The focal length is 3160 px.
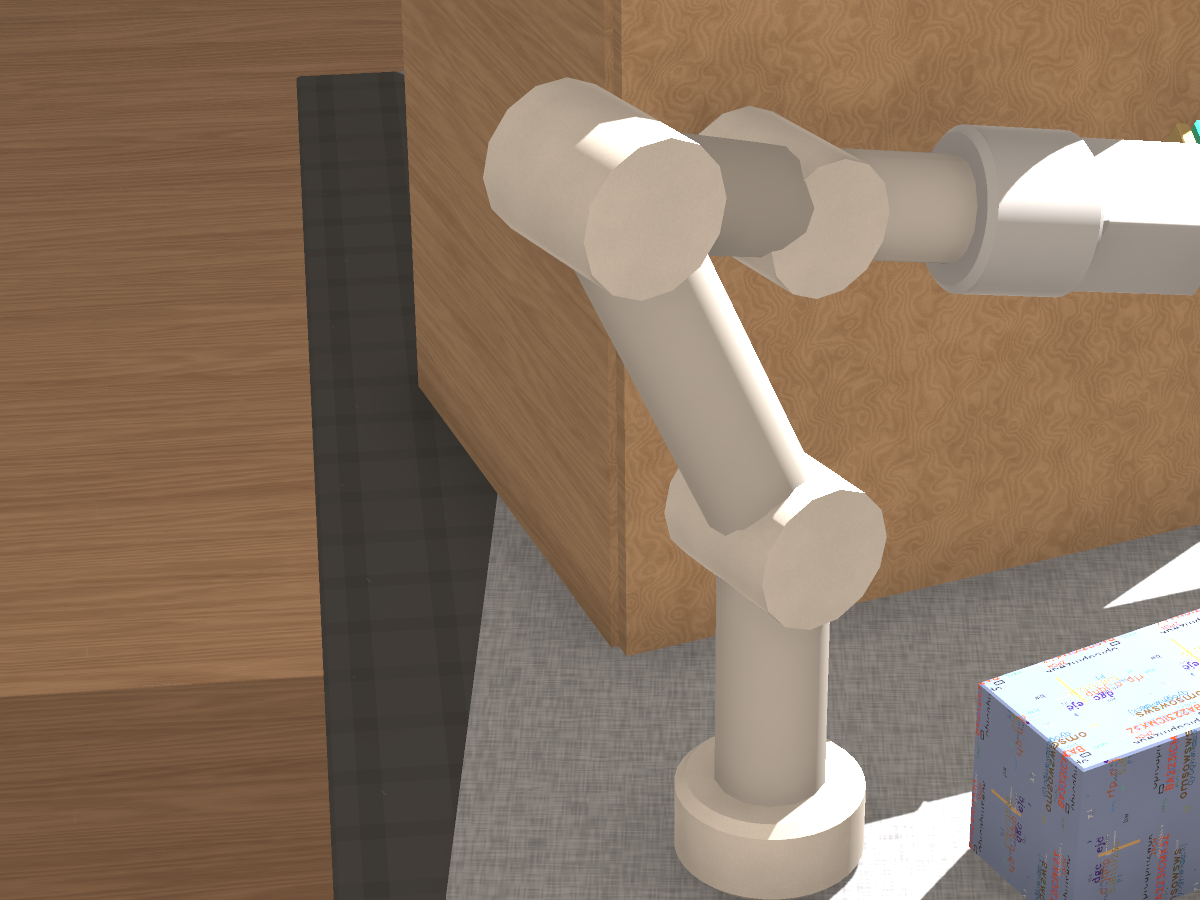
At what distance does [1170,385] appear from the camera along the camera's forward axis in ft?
4.423

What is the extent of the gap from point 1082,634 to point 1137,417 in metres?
0.101

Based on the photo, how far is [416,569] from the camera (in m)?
1.367

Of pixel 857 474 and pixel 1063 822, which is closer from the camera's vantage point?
pixel 1063 822

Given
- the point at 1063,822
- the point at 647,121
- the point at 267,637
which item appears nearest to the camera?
the point at 647,121

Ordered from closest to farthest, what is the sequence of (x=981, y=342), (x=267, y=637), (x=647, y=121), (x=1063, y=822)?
(x=647, y=121) < (x=1063, y=822) < (x=981, y=342) < (x=267, y=637)

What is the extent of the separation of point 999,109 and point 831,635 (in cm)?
23.1

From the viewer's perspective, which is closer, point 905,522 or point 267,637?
point 905,522

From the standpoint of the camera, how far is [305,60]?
12.419ft

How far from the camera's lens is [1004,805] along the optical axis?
45.56 inches

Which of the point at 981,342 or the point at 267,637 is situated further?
the point at 267,637

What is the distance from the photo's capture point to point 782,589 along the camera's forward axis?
1.091 meters

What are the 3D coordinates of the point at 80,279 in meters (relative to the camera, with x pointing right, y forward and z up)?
(-0.540, 3.281, 0.177)

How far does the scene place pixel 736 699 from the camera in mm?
1137

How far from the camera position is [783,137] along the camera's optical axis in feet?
3.791

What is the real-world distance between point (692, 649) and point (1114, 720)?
232 millimetres

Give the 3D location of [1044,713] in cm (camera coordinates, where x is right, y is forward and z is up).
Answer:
(16.0, 113.3, -9.5)

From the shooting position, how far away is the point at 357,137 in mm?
1766

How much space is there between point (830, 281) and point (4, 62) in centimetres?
277.9

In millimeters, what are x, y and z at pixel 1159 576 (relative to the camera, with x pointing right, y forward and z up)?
(240, 1354, -54)

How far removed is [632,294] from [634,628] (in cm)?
32.8

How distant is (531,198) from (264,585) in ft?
5.879

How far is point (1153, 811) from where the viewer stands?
1.132 meters
